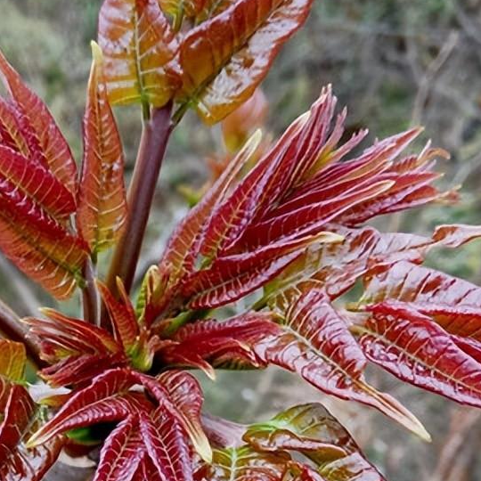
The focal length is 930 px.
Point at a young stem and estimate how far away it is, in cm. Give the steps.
Location: (142, 195)
Edge pixels: (113, 289), (167, 104)
Span in the image = sqrt((167 - 113)^2 + (289 - 104)^2) = 193 px
Real span: about 4.4 cm
Depth = focal length * real span / span in the image = 930 * 4.4 / 193 = 21.2 cm
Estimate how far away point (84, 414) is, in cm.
17.8
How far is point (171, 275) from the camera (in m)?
0.203
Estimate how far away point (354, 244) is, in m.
0.196
